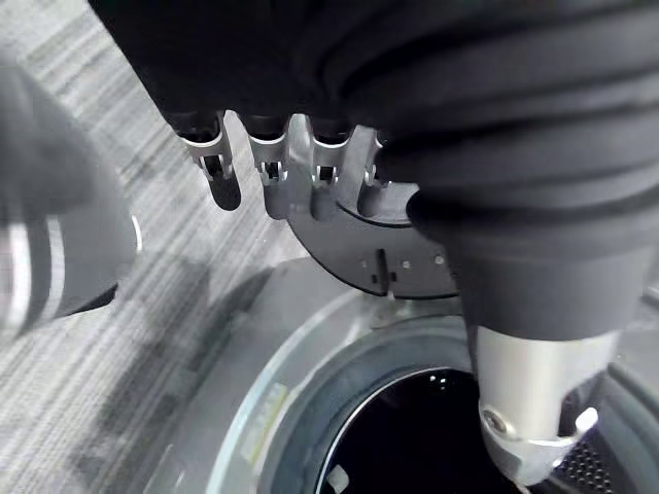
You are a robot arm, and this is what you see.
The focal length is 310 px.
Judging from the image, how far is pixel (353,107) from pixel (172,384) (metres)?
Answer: ~0.603m.
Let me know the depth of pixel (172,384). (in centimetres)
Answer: ~53.1cm.
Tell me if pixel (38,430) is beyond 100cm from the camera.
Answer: No.
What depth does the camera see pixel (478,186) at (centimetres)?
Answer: ~5.5cm.
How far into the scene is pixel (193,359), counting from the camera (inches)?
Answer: ~21.7in.
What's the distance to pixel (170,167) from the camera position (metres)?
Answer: ~0.555m.
